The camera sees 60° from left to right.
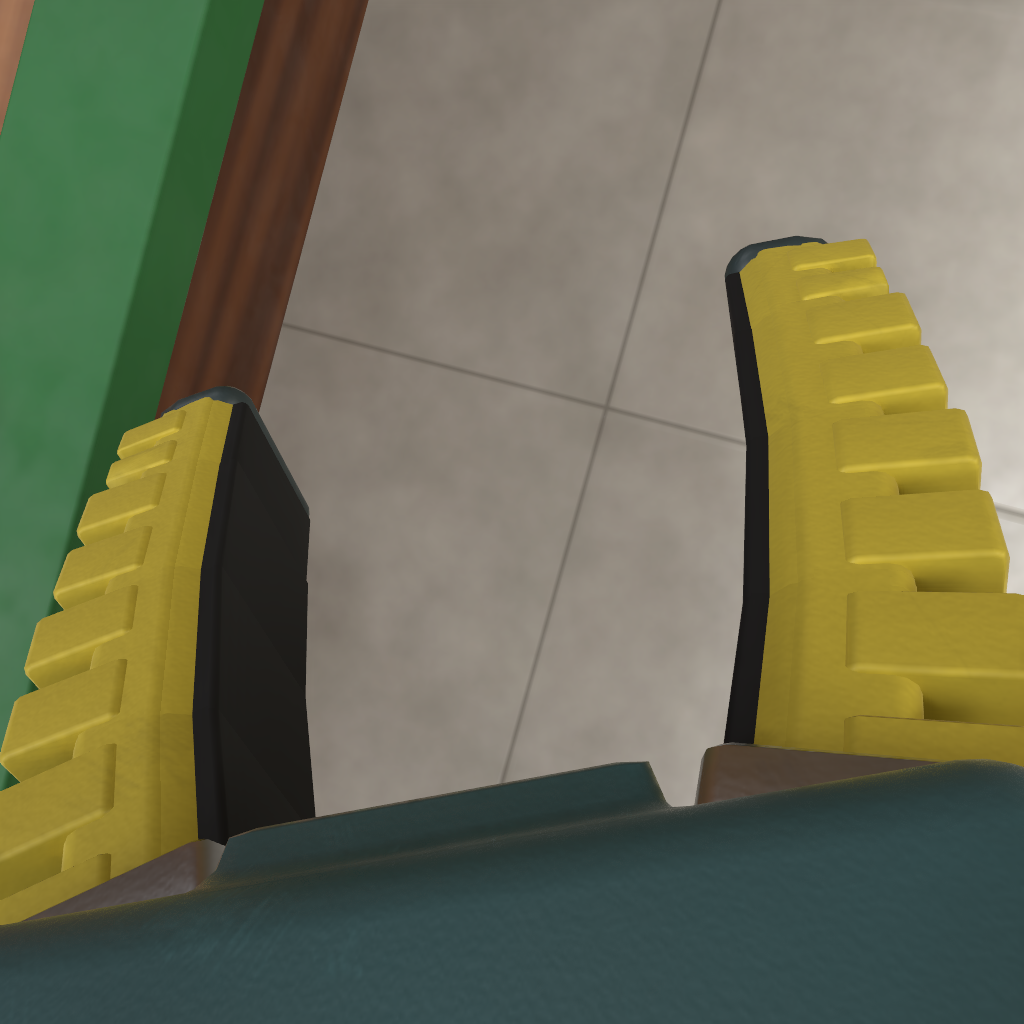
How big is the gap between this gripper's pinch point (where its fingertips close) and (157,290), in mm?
243

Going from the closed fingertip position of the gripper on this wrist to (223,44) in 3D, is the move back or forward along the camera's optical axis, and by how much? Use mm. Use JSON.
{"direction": "forward", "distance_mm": 191}

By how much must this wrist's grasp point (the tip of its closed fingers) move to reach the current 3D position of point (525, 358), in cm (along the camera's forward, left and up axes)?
(105.3, -2.0, 19.2)

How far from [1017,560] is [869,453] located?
1170 mm

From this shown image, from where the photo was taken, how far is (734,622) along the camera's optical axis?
1.144m

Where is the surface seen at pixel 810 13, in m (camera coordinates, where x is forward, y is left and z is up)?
(1.138, -0.386, 0.645)

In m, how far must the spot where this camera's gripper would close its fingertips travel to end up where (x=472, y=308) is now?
1.098

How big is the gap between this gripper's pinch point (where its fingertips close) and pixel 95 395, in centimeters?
23.7

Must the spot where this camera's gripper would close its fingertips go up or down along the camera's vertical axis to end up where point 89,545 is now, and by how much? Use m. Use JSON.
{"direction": "down", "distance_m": 0.020}

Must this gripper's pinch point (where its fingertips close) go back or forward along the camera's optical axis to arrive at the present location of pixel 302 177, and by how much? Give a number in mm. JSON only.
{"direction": "forward", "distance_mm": 442}

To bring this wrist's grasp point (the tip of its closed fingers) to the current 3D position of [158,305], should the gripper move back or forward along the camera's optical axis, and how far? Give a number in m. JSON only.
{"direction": "forward", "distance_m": 0.196}

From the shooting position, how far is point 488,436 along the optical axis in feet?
3.934

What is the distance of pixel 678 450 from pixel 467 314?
1.120ft

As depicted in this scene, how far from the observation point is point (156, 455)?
0.125 metres

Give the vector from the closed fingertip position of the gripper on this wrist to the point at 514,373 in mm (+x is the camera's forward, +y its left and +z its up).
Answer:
(1055, -6, 172)

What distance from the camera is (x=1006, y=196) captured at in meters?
1.098

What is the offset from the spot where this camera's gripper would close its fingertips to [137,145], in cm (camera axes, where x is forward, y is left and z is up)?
(18.0, 13.4, 11.7)

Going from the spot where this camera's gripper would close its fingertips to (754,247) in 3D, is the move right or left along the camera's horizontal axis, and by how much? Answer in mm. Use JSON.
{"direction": "right", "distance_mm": 37}

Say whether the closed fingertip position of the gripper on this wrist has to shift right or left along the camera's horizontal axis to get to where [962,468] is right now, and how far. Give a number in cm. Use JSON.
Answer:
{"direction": "right", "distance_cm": 4.3}

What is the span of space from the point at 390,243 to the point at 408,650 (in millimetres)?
565
